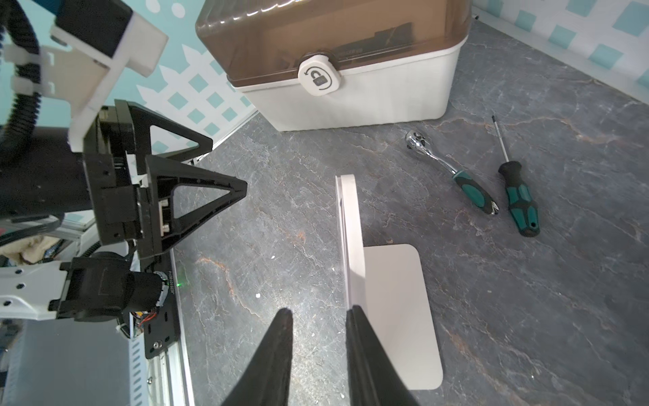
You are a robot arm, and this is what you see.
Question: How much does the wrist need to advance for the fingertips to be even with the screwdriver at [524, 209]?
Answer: about 16.7 cm

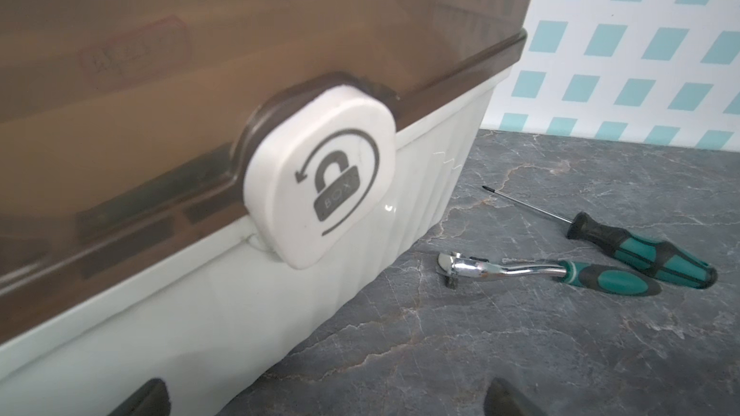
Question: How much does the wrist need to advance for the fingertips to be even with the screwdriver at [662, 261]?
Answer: about 13.0 cm

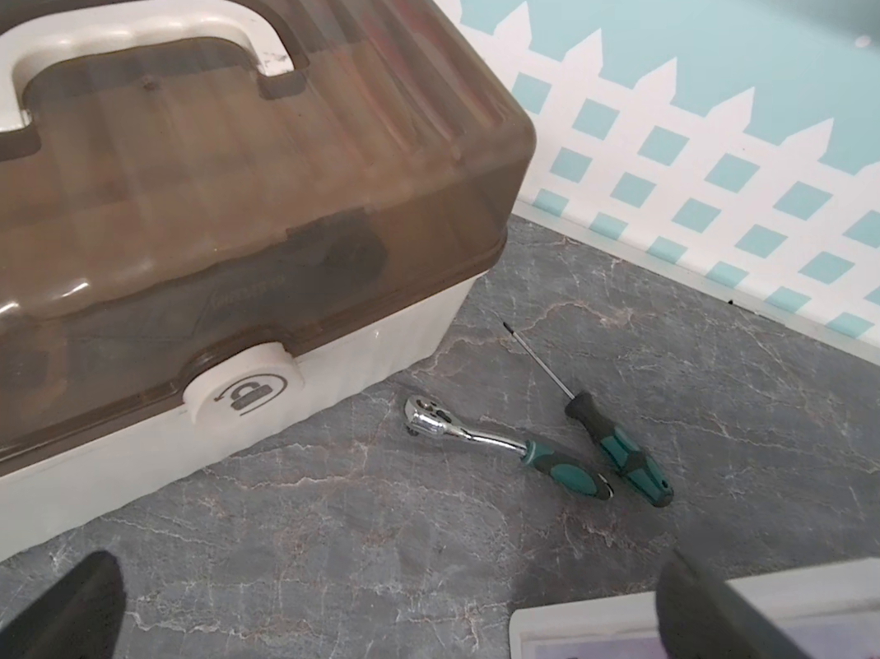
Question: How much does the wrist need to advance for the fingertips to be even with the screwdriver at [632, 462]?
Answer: about 22.4 cm

